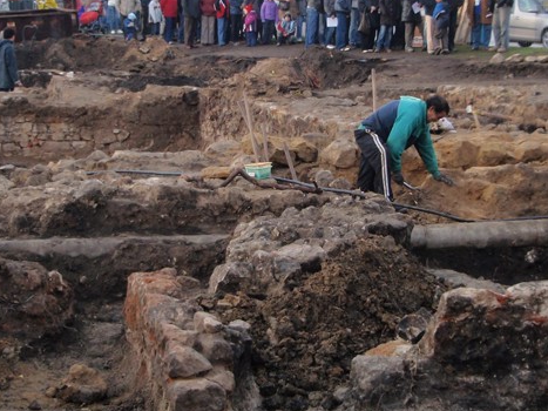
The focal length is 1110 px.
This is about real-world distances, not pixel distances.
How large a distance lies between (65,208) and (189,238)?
1.19 meters

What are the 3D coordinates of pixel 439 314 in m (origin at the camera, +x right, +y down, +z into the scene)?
(0.94, 0.62, 6.36)

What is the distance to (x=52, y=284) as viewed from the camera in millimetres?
8540

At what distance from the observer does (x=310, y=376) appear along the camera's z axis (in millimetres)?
6704

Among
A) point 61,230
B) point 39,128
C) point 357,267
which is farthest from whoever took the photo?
point 39,128

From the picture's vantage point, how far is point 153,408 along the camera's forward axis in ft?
20.8

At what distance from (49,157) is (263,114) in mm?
4918

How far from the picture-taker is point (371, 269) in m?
7.79

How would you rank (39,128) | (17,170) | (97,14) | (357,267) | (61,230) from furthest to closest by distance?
1. (97,14)
2. (39,128)
3. (17,170)
4. (61,230)
5. (357,267)

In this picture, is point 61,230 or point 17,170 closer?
point 61,230

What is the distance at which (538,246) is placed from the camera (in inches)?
405

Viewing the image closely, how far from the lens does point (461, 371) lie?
637 cm

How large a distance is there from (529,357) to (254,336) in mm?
1682

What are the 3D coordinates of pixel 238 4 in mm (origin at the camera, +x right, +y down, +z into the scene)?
(-856, -4896, 26729)

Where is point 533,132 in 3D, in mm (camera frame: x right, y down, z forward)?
(3265, -926, 13969)

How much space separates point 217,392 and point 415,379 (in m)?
1.18

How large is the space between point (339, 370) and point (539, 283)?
1309 mm

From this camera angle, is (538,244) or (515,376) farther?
(538,244)

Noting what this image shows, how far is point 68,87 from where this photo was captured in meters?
21.7

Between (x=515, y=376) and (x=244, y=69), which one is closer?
(x=515, y=376)

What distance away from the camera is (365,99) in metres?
17.3

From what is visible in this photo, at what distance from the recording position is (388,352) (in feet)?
22.1

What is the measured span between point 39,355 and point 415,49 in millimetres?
15718
